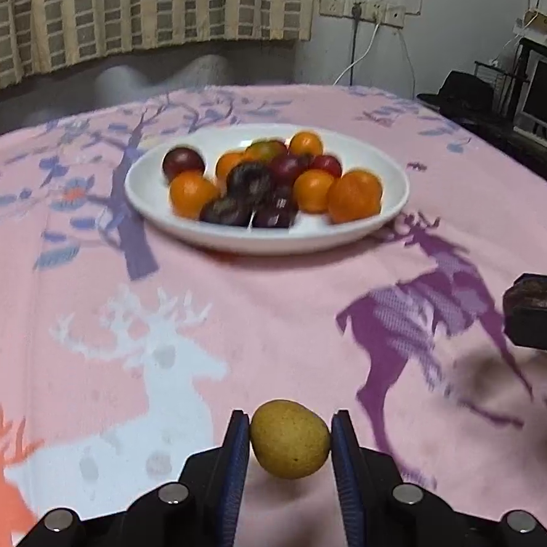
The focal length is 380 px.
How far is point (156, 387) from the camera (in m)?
0.193
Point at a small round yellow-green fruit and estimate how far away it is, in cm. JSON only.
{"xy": [290, 438], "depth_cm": 11.2}
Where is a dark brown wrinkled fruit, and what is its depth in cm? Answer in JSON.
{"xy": [535, 297], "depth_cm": 14.1}
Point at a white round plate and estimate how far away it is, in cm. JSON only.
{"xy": [373, 226], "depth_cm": 26.2}
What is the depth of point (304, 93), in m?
0.623
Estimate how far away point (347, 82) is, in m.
1.072
